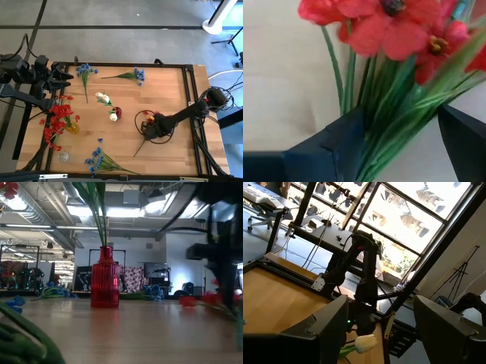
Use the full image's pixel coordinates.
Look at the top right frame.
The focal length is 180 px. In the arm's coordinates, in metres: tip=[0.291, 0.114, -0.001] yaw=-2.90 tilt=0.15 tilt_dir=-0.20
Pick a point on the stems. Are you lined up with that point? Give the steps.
Stems: at (397, 126)
Spot straight below the gripper: (405, 110)
Gap right in the picture: about -0.005 m
Gap up in the picture: about -0.006 m
Picture right, in the arm's axes = (cos(yaw), sin(yaw)) = (cos(-2.90), sin(-2.90)) = (-0.971, -0.239)
Picture up, in the arm's axes = (-sin(yaw), cos(yaw)) = (0.239, -0.971)
Move = gap right * picture right + gap up * picture up = -0.005 * (-0.971, -0.239) + (-0.006) * (0.239, -0.971) = (0.003, 0.007) m
Goal = tip + move = (0.291, 0.114) + (0.003, 0.007) = (0.294, 0.121) m
Length of the move = sqrt(0.003^2 + 0.007^2) = 0.008 m
Lined up (within 0.02 m)? 0.008 < 0.02, so yes
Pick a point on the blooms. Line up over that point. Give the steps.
Blooms: at (402, 37)
Spot straight below the gripper: (405, 110)
Gap right in the picture: about -0.003 m
Gap up in the picture: about 0.043 m
Picture right, in the arm's axes = (cos(yaw), sin(yaw)) = (cos(-2.90), sin(-2.90)) = (-0.971, -0.239)
Picture up, in the arm's axes = (-sin(yaw), cos(yaw)) = (0.239, -0.971)
Move = gap right * picture right + gap up * picture up = -0.003 * (-0.971, -0.239) + 0.043 * (0.239, -0.971) = (0.013, -0.041) m
Goal = tip + move = (0.291, 0.114) + (0.013, -0.041) = (0.304, 0.073) m
Length of the move = sqrt(0.013^2 + (-0.041)^2) = 0.043 m
Lined up to begin with (within 0.02 m)? 0.043 >= 0.02, so no
